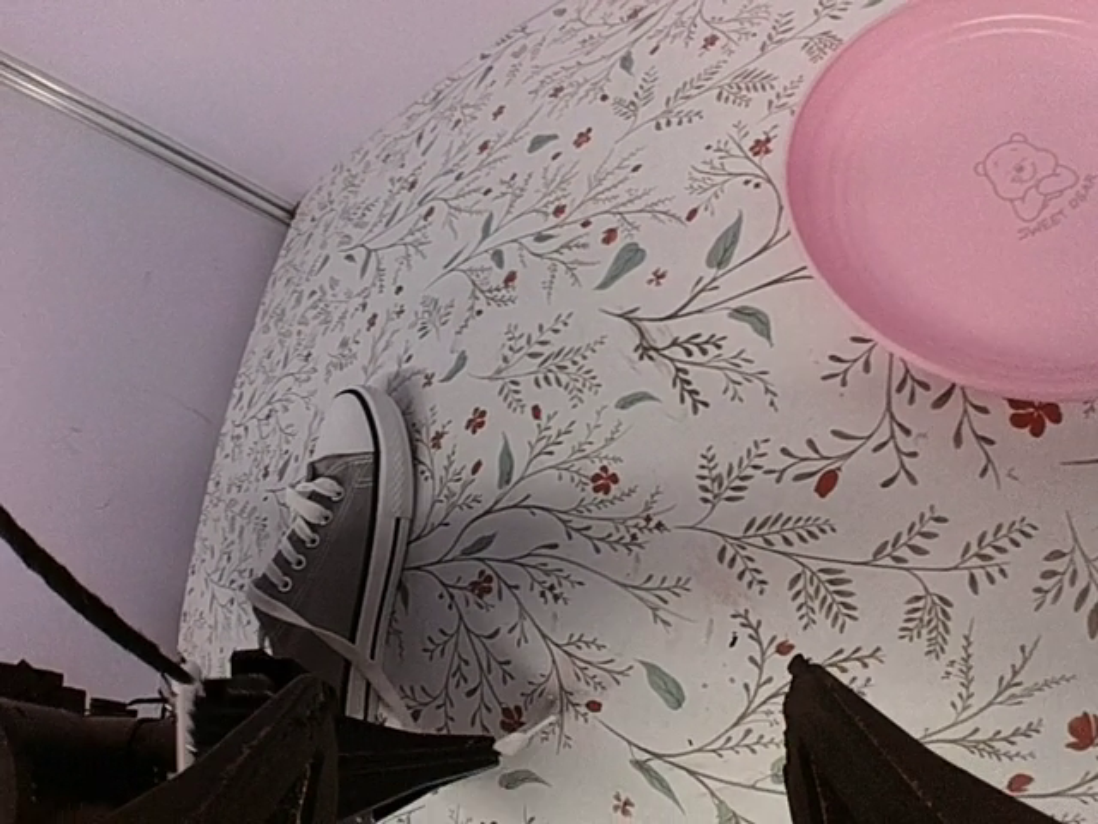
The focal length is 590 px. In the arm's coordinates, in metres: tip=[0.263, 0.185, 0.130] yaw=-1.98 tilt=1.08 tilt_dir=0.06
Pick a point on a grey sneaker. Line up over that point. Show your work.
Grey sneaker: at (335, 536)
Going straight down, the gripper lands at: (791, 677)
Error right in the picture ≈ -0.241 m
Error up in the picture ≈ 0.088 m
Picture right, in the arm's axes = (cos(yaw), sin(yaw)) = (cos(-1.98), sin(-1.98)) = (-0.398, -0.917)
Picture up, in the arm's axes = (-sin(yaw), cos(yaw)) = (0.917, -0.398)
Move = error right × picture right + error up × picture up = -0.241 × (-0.398, -0.917) + 0.088 × (0.917, -0.398) = (0.177, 0.186) m
Goal = tip + move = (0.263, 0.185) + (0.177, 0.186) = (0.440, 0.371) m
Length of the move = √(0.177² + 0.186²) = 0.257 m
Lined up before the move (within 0.02 m)? 0.257 ≥ 0.02, so no
